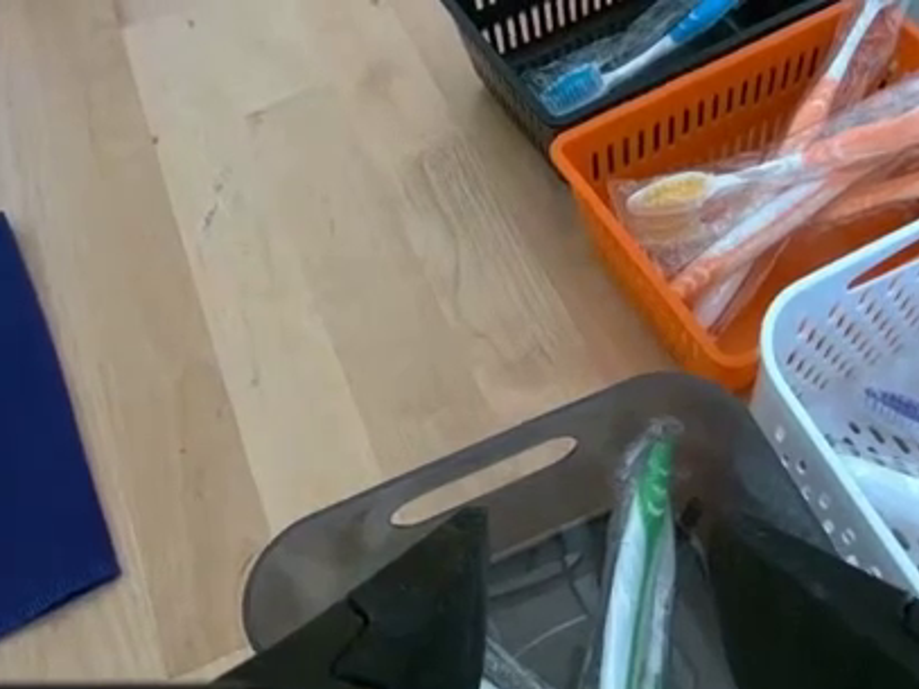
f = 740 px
Robot, how far forward along the gripper's pointing direction is the blue toothbrush at (583, 82) from your fingertips?
1. 44.9 cm
2. 78.7 cm
3. 137.9 cm
4. 25.6 cm
4
How much further along its pointing direction must the tool tip go to reach the level of the orange bin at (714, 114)?
1. 21.9 cm
2. 67.7 cm
3. 119.2 cm
4. 38.5 cm
1
In camera terms, does the TCP go up or down to point at the orange bin?
1. up
2. down
1
